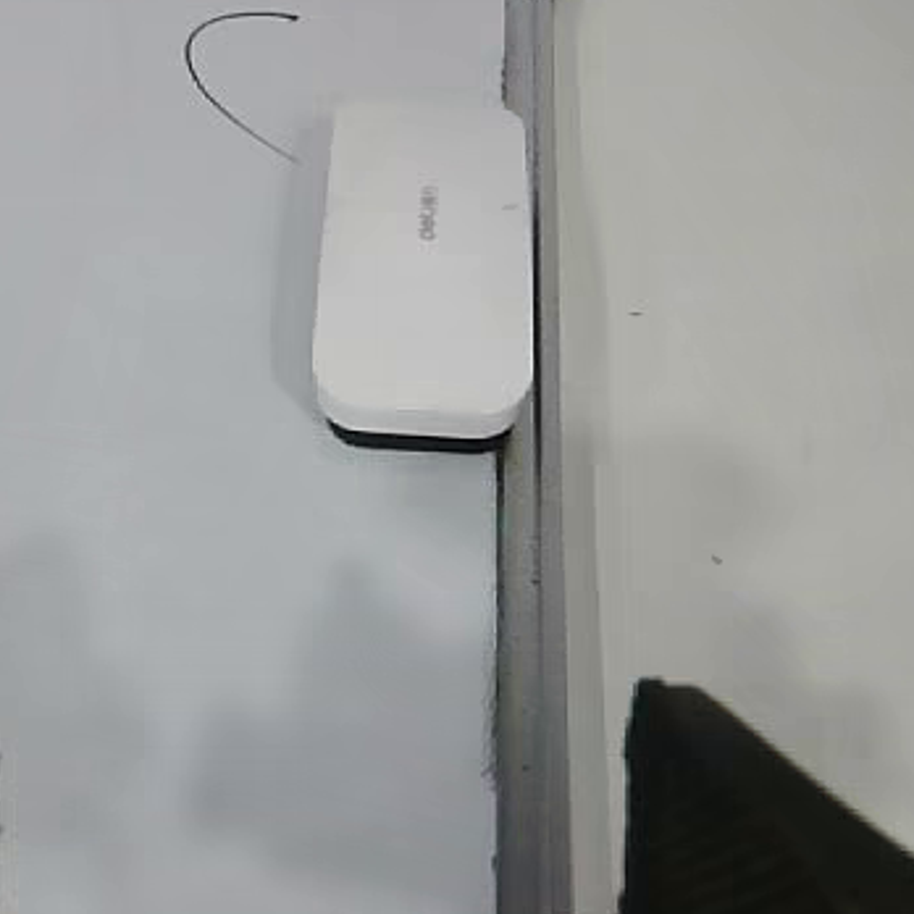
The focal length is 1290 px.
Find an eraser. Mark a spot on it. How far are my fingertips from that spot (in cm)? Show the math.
Where the fingertips would meet: pixel (306, 771), depth ≈ 12.1 cm
Eraser: pixel (424, 261), depth ≈ 37.3 cm
Forward = object depth − fingertip depth = 37.3 − 12.1 = 25.2 cm
Right of the fingertips ≈ 3.2 cm
Down from the fingertips ≈ -9.5 cm
Straight-line distance = √(forward² + right² + down²) = √(25.2² + 3.2² + (-9.5)²) = 27.1 cm
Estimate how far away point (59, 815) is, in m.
0.304
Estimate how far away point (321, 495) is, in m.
0.357
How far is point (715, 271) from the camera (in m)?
0.419
